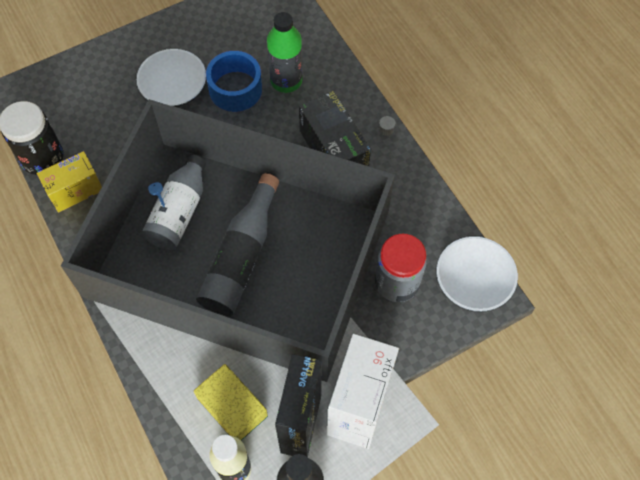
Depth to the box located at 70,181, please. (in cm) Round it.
132
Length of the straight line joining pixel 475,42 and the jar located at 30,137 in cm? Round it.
136
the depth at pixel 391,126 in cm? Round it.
141
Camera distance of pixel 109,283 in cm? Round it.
118
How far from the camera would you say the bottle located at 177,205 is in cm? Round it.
130
